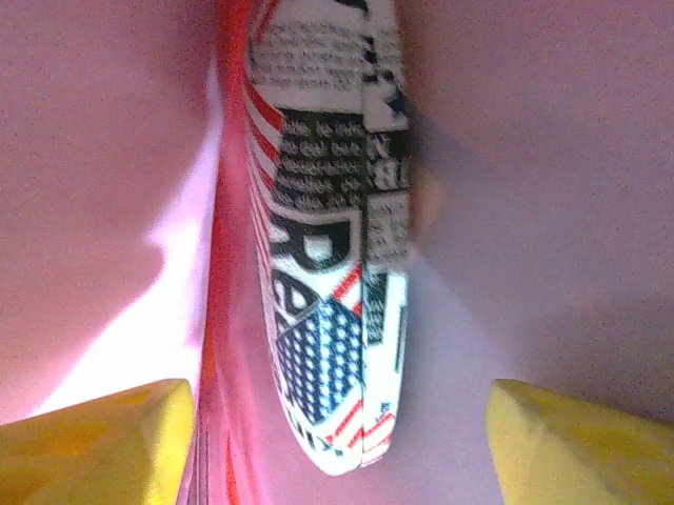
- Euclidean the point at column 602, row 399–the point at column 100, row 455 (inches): 4
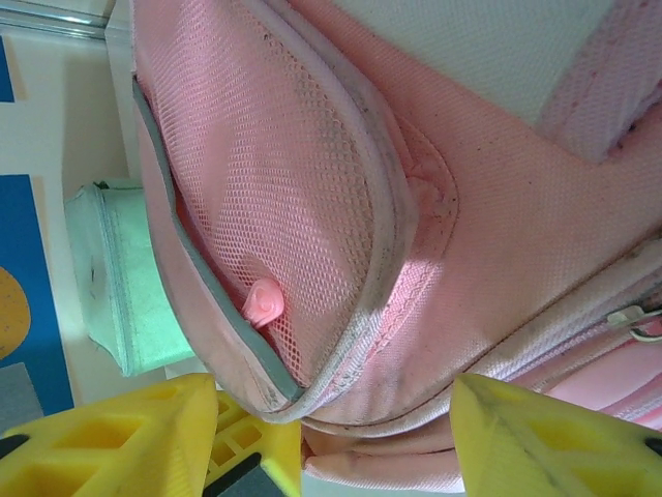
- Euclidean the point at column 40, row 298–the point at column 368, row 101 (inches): 27
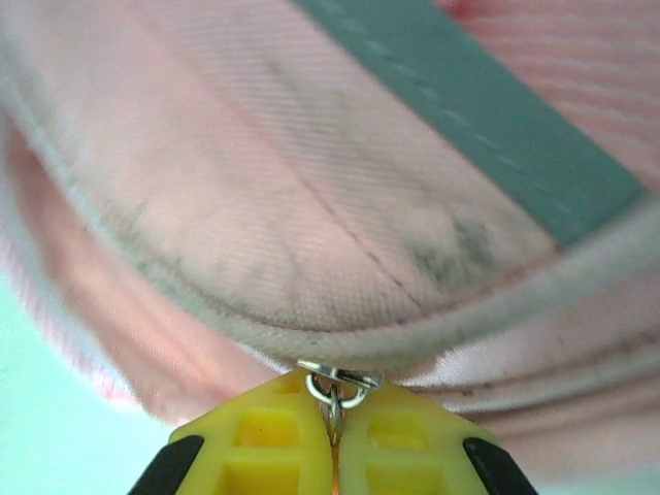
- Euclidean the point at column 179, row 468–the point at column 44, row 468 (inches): 10
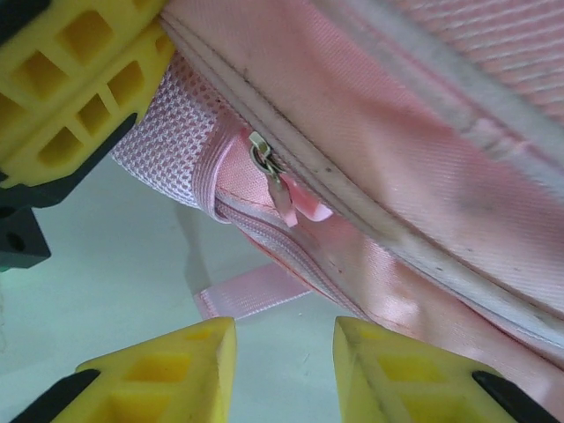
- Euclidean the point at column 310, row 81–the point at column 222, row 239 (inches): 6
